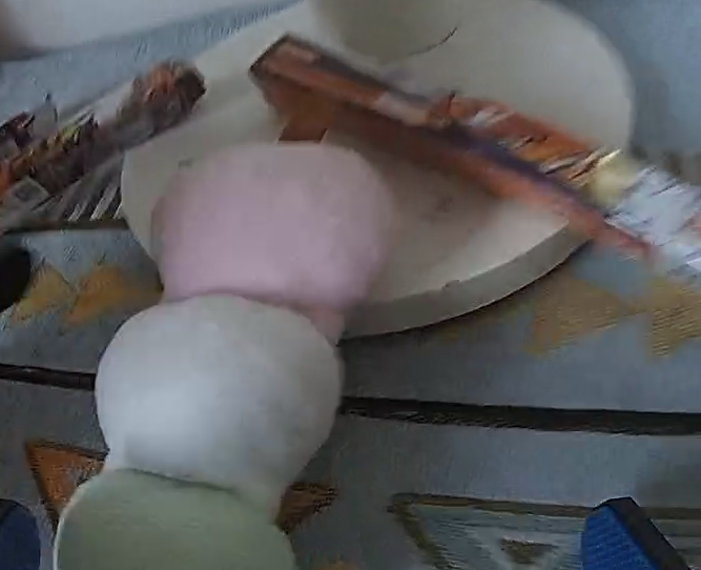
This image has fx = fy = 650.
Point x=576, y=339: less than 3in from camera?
nope
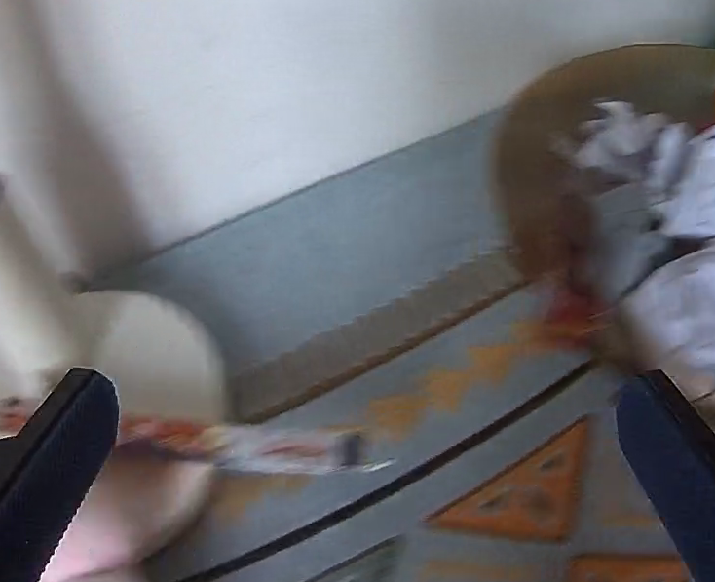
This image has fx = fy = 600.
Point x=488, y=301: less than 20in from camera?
yep
